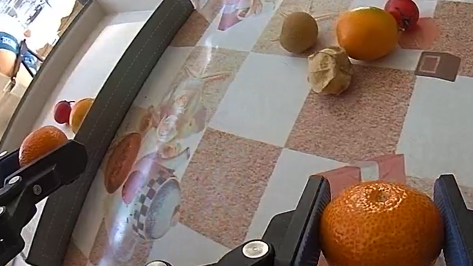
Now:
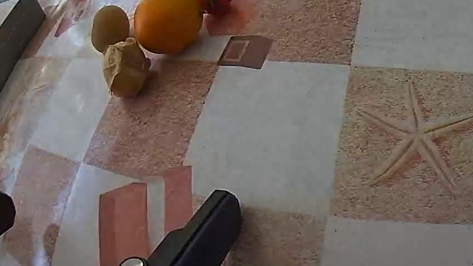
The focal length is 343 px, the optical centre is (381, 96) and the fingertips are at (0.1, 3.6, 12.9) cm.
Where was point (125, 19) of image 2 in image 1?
[314, 25]
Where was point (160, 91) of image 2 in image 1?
[362, 92]
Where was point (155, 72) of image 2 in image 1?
[355, 75]
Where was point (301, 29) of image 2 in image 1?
out of view
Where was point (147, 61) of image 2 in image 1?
[350, 67]
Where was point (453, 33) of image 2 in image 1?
out of view
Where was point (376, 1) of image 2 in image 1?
out of view
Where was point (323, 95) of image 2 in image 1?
out of view
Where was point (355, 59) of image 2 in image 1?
out of view
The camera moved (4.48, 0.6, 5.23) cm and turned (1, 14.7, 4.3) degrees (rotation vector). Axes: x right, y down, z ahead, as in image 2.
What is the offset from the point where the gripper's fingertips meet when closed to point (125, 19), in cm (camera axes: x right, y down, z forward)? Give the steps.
Match in image 1: (314, 25)
Lens distortion: too large to triangulate
Depth by eye ≈ 15.3 cm
Right of the camera ≈ -14.7 cm
Down from the camera ≈ -4.4 cm
From the fingertips = (right, down, depth) − fingertips = (-14.7, -4.4, 15.3) − (0.1, 3.6, 12.9) = (-14.8, -8.0, 2.4) cm
Between the fingers? no
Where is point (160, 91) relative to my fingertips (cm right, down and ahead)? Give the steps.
Match in image 1: (362, 92)
Lens distortion: too large to triangulate
Depth by eye ≈ 14.1 cm
Right of the camera ≈ -10.7 cm
Down from the camera ≈ -0.2 cm
From the fingertips = (right, down, depth) − fingertips = (-10.7, -0.2, 14.1) − (0.1, 3.6, 12.9) = (-10.8, -3.8, 1.2) cm
Between the fingers? no
